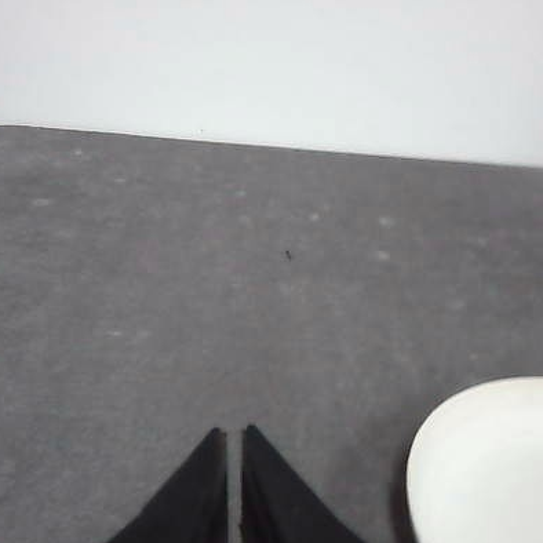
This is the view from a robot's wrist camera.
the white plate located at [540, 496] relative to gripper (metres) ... 0.14 right; 0.12 down; 0.14 forward
